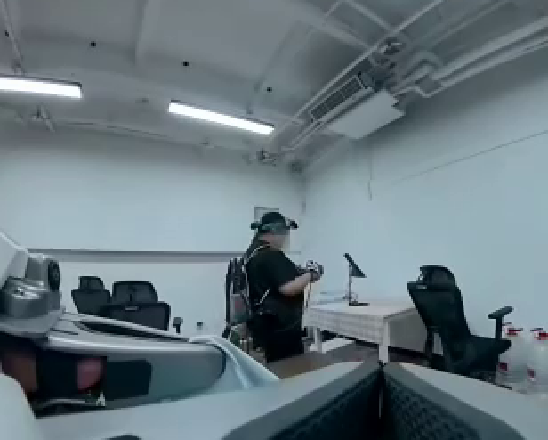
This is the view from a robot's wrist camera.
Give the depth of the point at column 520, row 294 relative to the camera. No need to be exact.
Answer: 1.5 m
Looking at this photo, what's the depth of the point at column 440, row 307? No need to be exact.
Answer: 1.4 m
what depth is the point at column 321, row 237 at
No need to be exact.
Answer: 4.3 m
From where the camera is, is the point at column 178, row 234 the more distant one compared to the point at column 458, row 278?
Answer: Yes
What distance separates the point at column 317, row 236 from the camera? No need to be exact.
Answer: 4.4 m
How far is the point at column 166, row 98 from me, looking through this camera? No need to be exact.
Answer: 3.4 m
